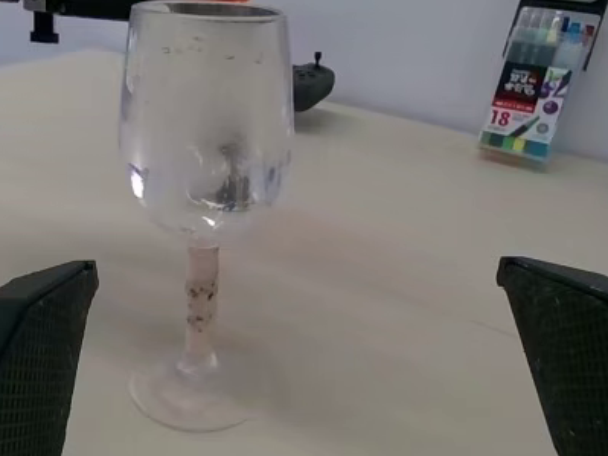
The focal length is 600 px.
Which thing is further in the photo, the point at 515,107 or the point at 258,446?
the point at 515,107

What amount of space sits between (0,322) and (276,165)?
7.15 inches

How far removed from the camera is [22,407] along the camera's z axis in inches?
2.67

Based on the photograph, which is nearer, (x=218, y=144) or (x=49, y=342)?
(x=49, y=342)

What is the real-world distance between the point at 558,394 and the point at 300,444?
7.29 inches

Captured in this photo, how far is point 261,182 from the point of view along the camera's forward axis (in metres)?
0.238

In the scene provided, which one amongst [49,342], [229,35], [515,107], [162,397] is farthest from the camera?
[515,107]

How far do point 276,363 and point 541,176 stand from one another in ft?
1.343

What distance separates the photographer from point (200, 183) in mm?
224

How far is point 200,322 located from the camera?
0.920 feet

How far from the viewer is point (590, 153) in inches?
26.64

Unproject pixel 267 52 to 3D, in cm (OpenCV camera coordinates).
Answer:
(-1.4, -6.5, 22.0)

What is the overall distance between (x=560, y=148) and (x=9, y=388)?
0.701 m

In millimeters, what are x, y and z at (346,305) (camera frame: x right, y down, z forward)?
(25, 46, 361)

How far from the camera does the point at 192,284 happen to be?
27.1 centimetres

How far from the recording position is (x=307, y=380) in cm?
29.6

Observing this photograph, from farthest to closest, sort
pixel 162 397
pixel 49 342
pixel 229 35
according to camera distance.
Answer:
pixel 162 397 → pixel 229 35 → pixel 49 342

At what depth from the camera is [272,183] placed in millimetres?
246

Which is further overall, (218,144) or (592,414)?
(218,144)

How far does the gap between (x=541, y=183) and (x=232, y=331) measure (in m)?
0.389

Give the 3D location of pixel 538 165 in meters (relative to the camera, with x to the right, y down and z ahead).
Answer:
(0.237, -0.064, 0.635)

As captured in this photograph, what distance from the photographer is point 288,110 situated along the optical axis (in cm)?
24.7

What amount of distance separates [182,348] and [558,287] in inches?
9.50
